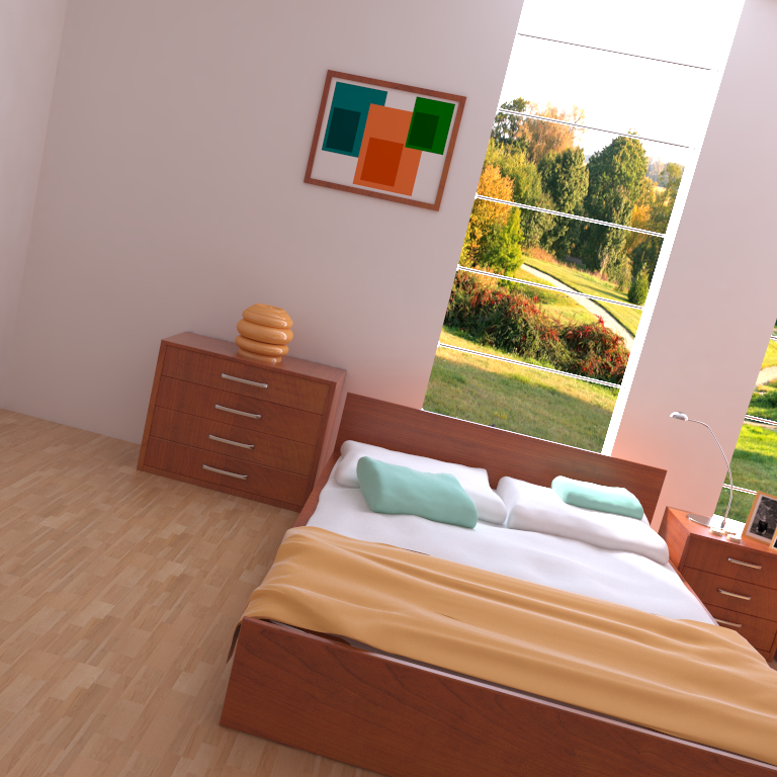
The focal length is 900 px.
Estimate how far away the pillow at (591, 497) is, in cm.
372.8
